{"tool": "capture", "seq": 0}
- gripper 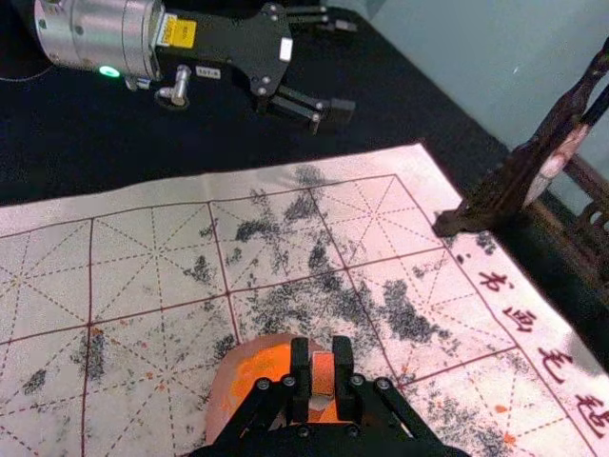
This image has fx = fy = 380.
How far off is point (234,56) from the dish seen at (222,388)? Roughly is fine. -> 224 mm.
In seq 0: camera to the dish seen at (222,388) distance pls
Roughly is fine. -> 229 mm.
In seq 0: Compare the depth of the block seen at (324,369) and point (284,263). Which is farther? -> Point (284,263).
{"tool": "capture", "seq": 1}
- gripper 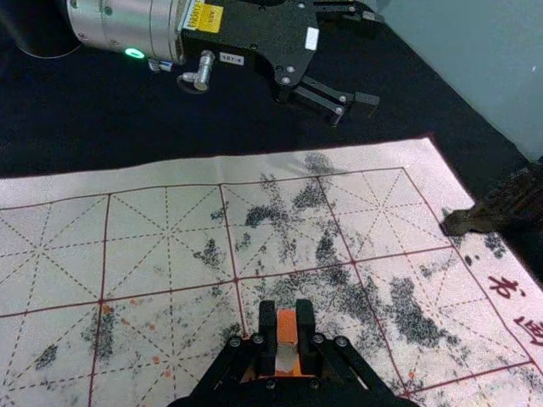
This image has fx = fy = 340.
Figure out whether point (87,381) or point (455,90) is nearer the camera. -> Point (87,381).
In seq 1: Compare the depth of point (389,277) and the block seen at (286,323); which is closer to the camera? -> The block seen at (286,323).
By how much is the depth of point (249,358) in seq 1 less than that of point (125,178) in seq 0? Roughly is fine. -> 231 mm.
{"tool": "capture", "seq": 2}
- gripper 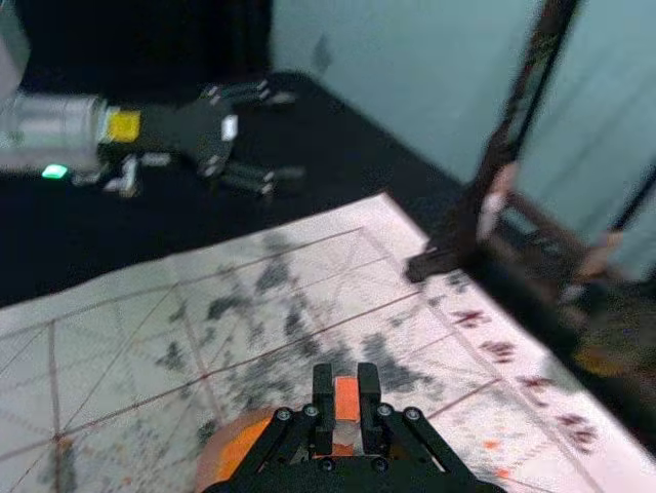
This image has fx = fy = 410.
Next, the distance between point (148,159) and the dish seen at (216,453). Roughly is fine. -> 209 mm.
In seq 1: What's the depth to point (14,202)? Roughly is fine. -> 287 mm.
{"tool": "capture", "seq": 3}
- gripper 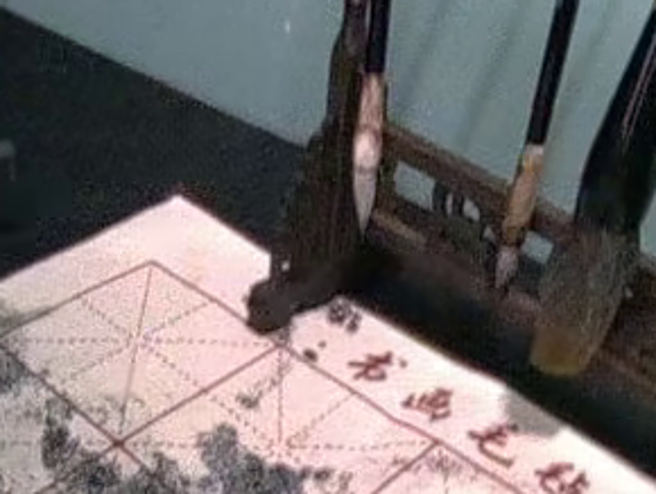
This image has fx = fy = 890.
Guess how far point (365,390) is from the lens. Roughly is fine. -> 415 mm.
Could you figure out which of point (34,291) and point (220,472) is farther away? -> Point (34,291).
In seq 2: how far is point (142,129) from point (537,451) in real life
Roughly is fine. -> 354 mm.
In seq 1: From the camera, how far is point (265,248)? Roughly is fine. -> 280 mm.
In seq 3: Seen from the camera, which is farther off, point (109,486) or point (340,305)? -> Point (340,305).
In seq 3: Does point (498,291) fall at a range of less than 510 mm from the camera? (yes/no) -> Yes.
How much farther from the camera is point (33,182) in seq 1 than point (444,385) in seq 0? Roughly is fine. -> 47 mm.
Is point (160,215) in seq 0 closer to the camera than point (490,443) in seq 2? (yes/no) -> No.
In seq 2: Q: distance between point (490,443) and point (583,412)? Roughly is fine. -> 76 mm.
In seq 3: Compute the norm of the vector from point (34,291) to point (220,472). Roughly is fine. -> 162 mm.
